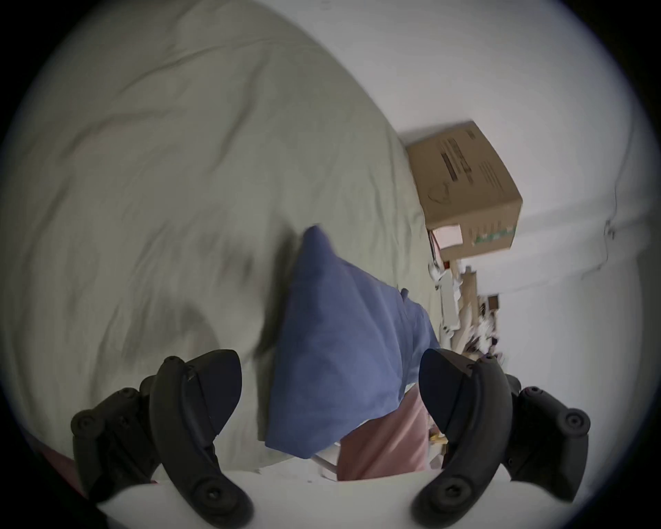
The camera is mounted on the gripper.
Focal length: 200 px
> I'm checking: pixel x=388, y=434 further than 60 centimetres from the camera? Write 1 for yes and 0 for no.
0
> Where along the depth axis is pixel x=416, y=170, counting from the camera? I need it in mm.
940 millimetres
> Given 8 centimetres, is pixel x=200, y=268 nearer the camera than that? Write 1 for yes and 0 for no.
0
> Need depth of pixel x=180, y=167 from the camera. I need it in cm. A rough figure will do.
10 centimetres
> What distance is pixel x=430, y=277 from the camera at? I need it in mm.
662 millimetres
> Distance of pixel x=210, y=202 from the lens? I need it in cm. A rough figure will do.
12 centimetres
